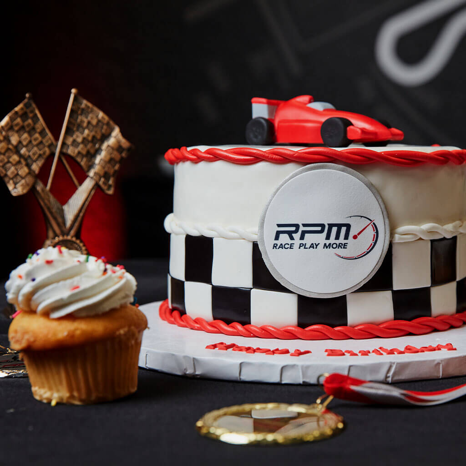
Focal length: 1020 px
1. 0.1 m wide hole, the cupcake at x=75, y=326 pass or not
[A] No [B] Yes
B
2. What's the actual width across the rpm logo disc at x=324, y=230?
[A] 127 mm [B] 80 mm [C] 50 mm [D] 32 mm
B
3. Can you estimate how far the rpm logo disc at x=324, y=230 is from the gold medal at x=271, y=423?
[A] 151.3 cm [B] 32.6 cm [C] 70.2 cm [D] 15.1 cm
D
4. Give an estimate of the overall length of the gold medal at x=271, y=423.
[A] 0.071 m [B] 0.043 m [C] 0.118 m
A
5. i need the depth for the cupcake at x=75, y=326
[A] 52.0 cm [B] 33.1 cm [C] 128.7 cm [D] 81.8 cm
A
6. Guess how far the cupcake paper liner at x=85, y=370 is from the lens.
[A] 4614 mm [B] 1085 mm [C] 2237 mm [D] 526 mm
D
